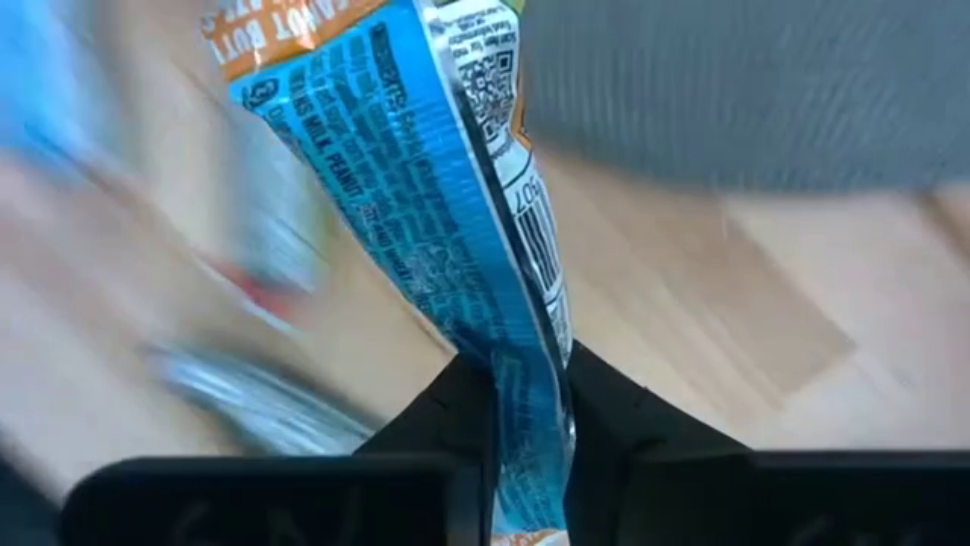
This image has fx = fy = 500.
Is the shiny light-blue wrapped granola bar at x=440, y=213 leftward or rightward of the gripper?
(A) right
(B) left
B
